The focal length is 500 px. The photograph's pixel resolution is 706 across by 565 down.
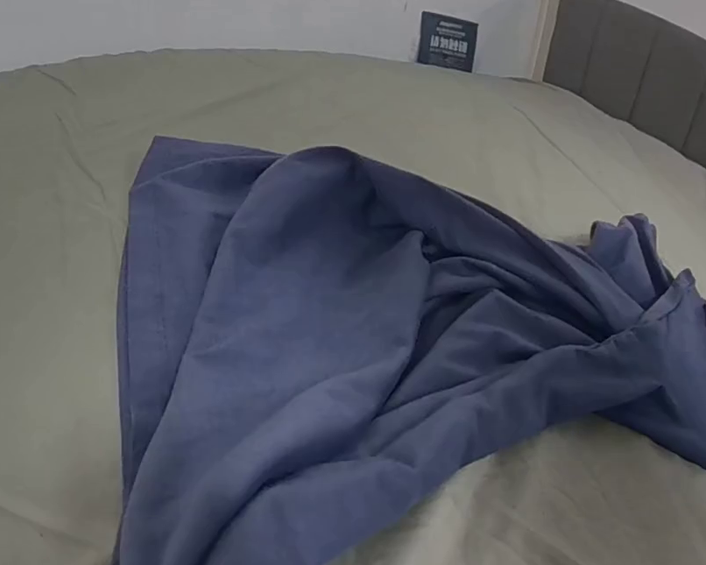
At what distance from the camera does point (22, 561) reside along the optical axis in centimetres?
13.2

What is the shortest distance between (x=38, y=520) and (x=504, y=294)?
0.267 meters

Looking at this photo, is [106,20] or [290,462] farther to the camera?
[106,20]

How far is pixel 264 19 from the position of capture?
3.379 feet

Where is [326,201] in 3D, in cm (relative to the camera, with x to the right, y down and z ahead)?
(-1.4, -4.7, 29.0)

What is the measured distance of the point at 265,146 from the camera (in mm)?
466

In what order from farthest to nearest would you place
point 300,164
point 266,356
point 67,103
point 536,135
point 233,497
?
point 536,135
point 67,103
point 300,164
point 266,356
point 233,497

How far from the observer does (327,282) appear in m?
0.258

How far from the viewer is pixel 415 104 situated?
2.367 ft

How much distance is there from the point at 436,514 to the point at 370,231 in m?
0.163

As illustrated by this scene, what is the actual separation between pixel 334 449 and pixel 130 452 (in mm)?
85

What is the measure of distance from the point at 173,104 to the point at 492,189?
1.177 ft

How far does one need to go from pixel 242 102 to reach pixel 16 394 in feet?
1.571

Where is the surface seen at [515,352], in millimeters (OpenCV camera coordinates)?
(84, 31, 250)

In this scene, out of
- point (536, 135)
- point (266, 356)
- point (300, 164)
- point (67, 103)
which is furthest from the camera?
point (536, 135)

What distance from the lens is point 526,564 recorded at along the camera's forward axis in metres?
0.194

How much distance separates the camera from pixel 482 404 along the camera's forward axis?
0.723ft

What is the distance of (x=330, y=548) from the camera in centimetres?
14.4

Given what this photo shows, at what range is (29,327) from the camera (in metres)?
0.227

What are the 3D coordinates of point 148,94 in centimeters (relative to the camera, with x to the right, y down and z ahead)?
(-23.4, -24.9, 57.6)

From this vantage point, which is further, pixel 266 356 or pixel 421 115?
pixel 421 115

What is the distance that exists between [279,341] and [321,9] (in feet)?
3.526

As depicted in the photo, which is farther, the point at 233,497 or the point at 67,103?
the point at 67,103
